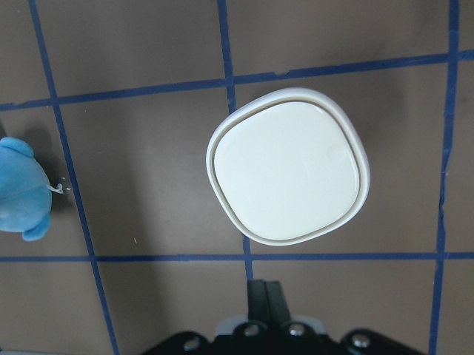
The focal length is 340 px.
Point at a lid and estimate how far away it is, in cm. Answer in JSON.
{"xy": [289, 173], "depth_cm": 28.8}
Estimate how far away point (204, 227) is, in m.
0.468
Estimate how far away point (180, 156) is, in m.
0.444
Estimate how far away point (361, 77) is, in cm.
38.0
